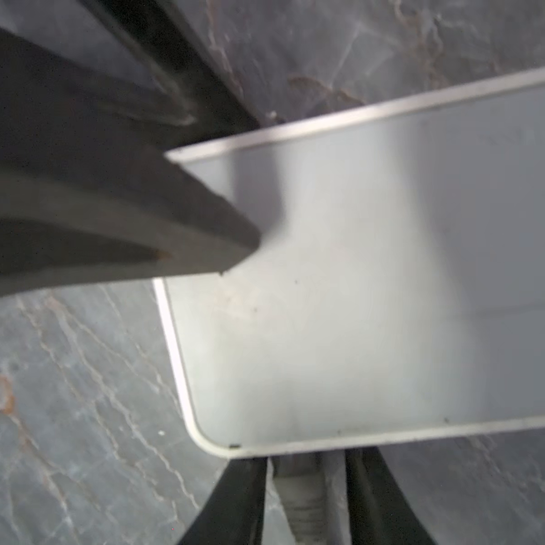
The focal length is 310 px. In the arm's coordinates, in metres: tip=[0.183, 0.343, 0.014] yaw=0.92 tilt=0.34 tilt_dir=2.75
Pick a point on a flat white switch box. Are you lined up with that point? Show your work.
Flat white switch box: at (431, 264)
Where the gripper would land: (302, 436)
Error right in the image ≈ 0.030 m
Error up in the image ≈ 0.053 m
Image right, in the arm's axes = (cos(yaw), sin(yaw)) = (cos(0.92), sin(0.92)) = (0.606, 0.796)
Image up, in the arm's axes = (-sin(yaw), cos(yaw)) = (-0.796, 0.606)
Move = error right × image right + error up × image up = 0.030 × (0.606, 0.796) + 0.053 × (-0.796, 0.606) = (-0.024, 0.056) m
Target = tip + move = (0.183, 0.343) + (-0.024, 0.056) = (0.159, 0.399) m
Length of the move = √((-0.024)² + 0.056²) = 0.061 m
Lined up (within 0.02 m)? 0.061 ≥ 0.02, so no
